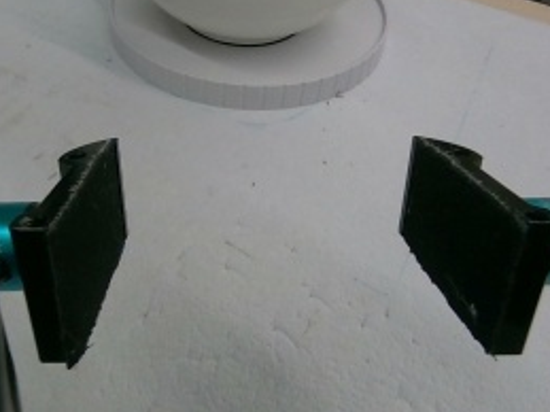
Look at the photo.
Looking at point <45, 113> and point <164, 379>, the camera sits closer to point <164, 379>.
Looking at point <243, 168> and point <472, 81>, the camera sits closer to point <243, 168>.
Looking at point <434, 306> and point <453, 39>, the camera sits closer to point <434, 306>.
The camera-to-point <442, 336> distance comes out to 17 centimetres.
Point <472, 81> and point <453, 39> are 4 centimetres apart.
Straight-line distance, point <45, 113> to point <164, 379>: 15 centimetres.
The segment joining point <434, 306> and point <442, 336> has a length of 1 centimetre.
